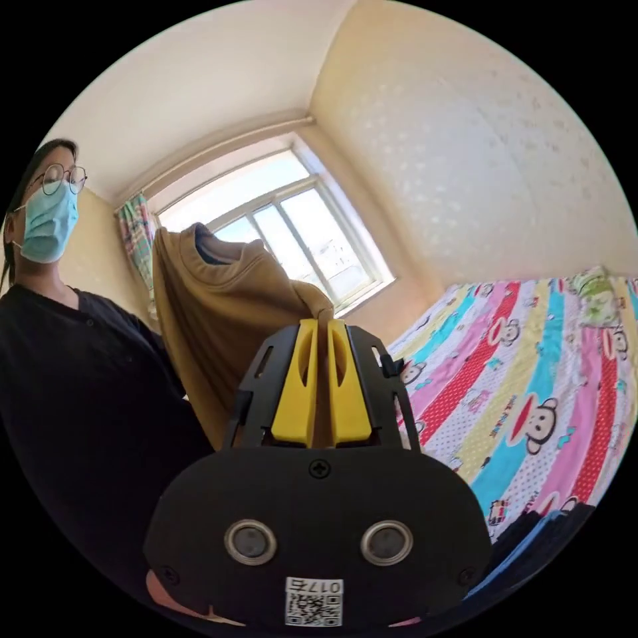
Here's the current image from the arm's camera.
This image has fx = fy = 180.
Prompt: Looking at this photo, what's the depth of pixel (x=408, y=308)? Round it.
Response: 1.9 m.

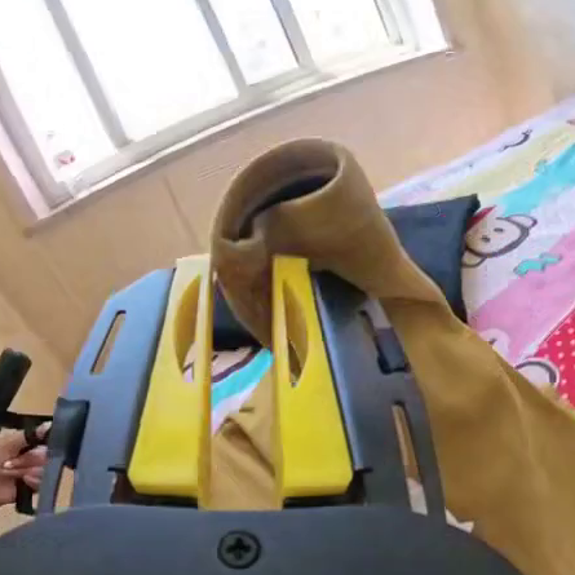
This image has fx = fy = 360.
Prompt: Looking at this photo, what's the depth of pixel (x=128, y=197)? Round it.
Response: 1.2 m.

